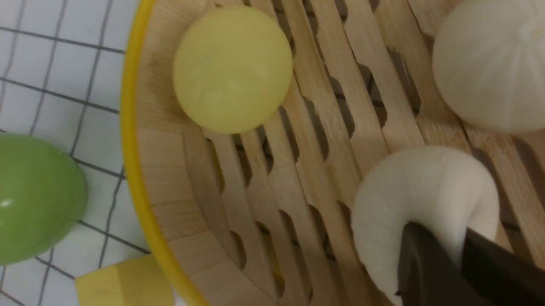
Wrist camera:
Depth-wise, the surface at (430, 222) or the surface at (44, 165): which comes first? The surface at (430, 222)
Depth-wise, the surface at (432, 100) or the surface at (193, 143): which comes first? The surface at (432, 100)
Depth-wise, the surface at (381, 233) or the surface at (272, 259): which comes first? The surface at (381, 233)
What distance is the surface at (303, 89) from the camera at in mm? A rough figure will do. 186 millimetres
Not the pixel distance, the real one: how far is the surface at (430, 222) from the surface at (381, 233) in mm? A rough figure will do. 19 millimetres
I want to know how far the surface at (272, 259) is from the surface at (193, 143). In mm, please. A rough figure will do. 71 millimetres
